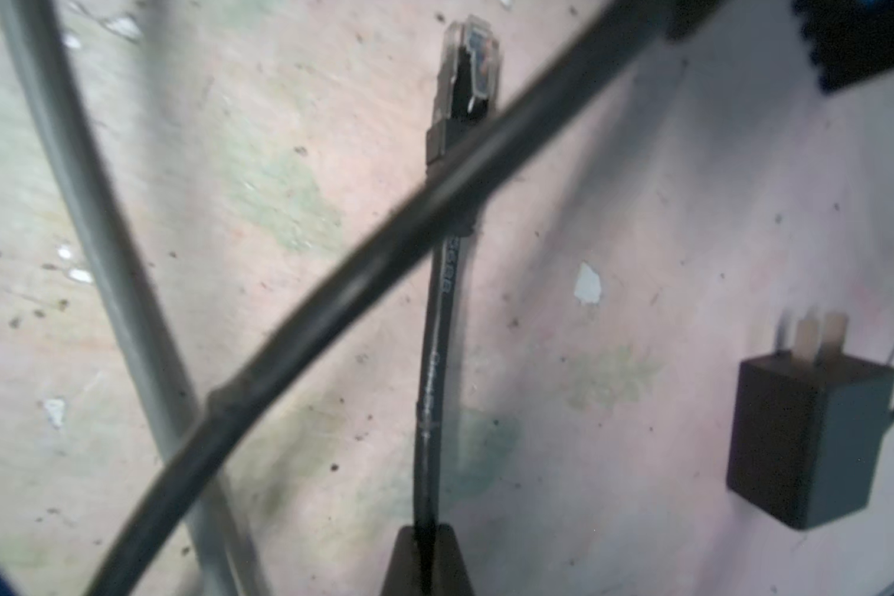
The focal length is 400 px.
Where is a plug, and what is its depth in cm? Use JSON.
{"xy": [814, 396], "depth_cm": 12.1}
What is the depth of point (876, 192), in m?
0.142
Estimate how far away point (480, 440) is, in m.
0.121
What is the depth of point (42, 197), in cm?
8.0
